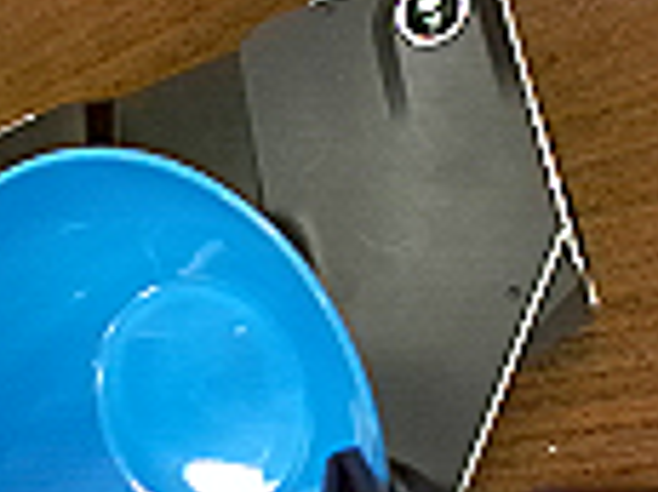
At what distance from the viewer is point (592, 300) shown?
17.03 inches

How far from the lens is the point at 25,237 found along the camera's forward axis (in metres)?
0.165

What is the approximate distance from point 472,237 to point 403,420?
0.148 m

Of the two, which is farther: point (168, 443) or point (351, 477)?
point (168, 443)

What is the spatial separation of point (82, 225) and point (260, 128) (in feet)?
1.042

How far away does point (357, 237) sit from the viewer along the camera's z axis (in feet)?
1.414

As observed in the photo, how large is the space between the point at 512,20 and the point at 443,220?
16.6 centimetres

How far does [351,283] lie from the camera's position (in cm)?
42.7

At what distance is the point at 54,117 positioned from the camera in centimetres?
56.2

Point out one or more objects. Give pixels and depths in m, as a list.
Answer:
- bright blue bowl (128, 351): 0.192 m

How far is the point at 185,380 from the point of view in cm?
18.5

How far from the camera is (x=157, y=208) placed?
0.545 feet

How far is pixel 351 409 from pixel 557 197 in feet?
1.015

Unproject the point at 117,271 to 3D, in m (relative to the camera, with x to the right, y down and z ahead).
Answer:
(-0.078, 0.010, 0.185)

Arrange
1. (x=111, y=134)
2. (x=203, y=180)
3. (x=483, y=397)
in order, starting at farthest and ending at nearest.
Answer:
(x=111, y=134), (x=483, y=397), (x=203, y=180)

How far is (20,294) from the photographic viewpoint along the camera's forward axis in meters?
0.172

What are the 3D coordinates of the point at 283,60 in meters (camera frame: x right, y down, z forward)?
(-0.042, -0.170, 0.471)

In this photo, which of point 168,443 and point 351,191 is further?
point 351,191
